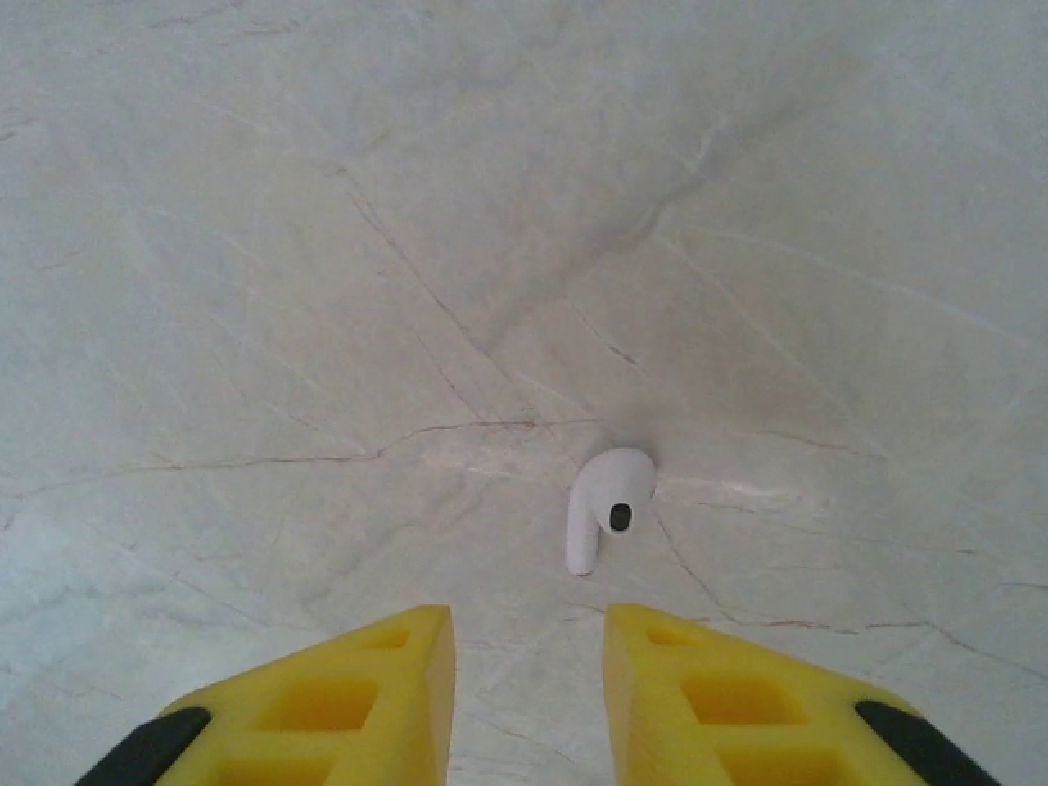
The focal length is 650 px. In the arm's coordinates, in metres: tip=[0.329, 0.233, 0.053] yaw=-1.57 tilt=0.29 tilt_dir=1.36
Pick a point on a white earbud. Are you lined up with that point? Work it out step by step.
White earbud: pixel (613, 490)
Where the gripper would land: (579, 498)
Gap right in the picture ~ 0.007 m
Gap up in the picture ~ 0.008 m
Picture right, in the arm's axes = (cos(yaw), sin(yaw)) = (cos(-1.57), sin(-1.57)) = (0.001, -1.000)
Picture up, in the arm's axes = (-sin(yaw), cos(yaw)) = (1.000, 0.001)
Move = gap right * picture right + gap up * picture up = 0.007 * (0.001, -1.000) + 0.008 * (1.000, 0.001) = (0.008, -0.007) m
New position = tip + move = (0.329, 0.233) + (0.008, -0.007) = (0.337, 0.226) m
Distance to move = sqrt(0.008**2 + (-0.007)**2) = 0.011 m
Lined up (within 0.02 m)? 0.011 < 0.02, so yes
